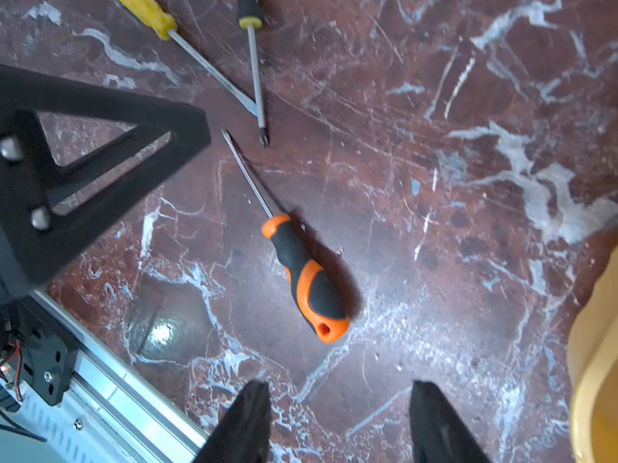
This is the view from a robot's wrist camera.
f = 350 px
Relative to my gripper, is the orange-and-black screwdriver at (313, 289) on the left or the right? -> Left
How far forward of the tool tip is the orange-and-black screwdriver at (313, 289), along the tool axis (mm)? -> Approx. 100 mm
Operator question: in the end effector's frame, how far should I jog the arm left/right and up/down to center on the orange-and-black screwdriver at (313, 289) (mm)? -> Left: 16 mm; down: 52 mm
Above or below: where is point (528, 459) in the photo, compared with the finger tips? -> Below
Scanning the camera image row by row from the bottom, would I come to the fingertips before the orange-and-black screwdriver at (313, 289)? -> Yes
